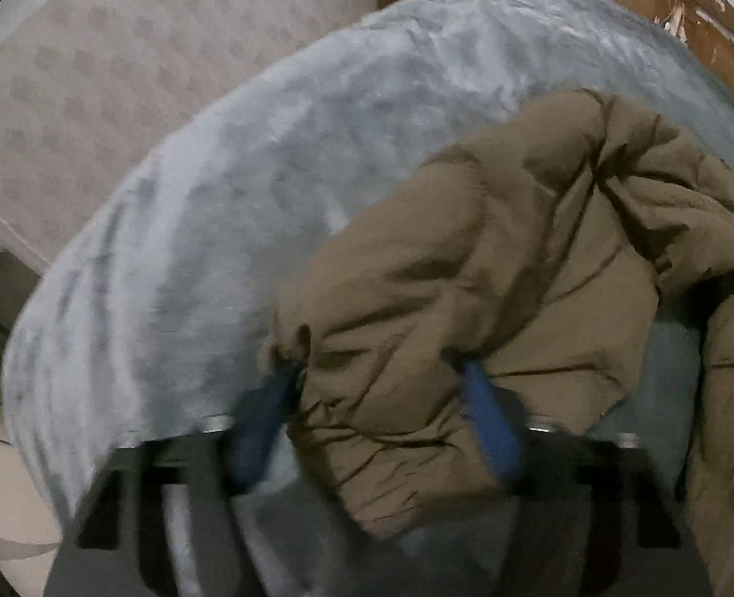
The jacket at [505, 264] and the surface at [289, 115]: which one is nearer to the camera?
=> the jacket at [505, 264]
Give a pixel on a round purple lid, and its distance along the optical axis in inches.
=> I don't see any round purple lid in this image.
